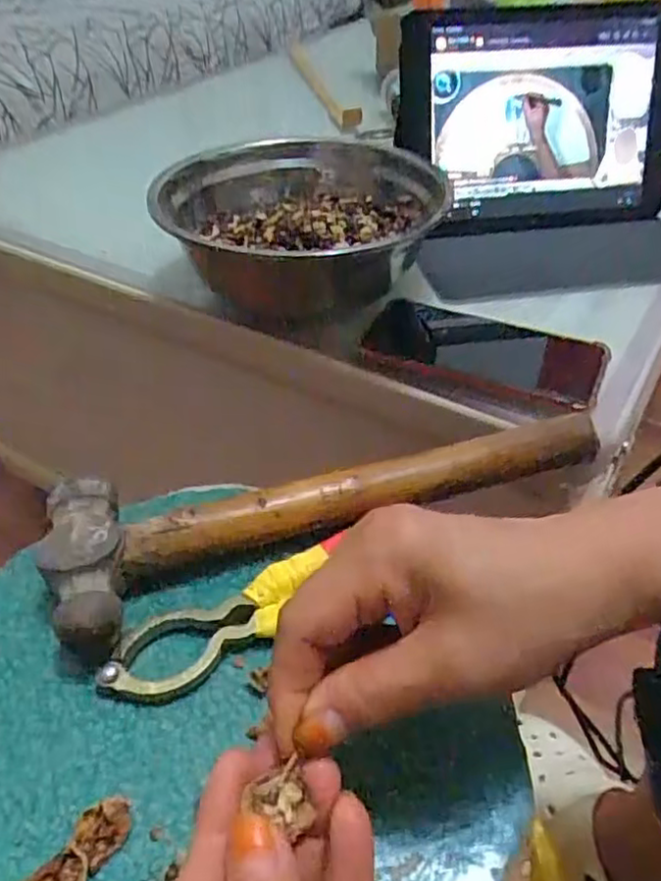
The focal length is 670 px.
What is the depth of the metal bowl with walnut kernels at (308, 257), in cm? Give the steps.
Edges: (148, 213), (452, 191)
Physical size ≈ 24.6 cm
Size in the image = √((452 - 148)² + (213 - 191)²) = 305 px
Depth = focal length · physical size / size in the image = 670 · 24.6 / 305 = 54.0 cm
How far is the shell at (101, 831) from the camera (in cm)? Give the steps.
Edges: (79, 854), (130, 803)
Physical size ≈ 2.7 cm
Size in the image = √((130 - 79)² + (854 - 803)²) = 72 px
Depth = focal length · physical size / size in the image = 670 · 2.7 / 72 = 25.1 cm
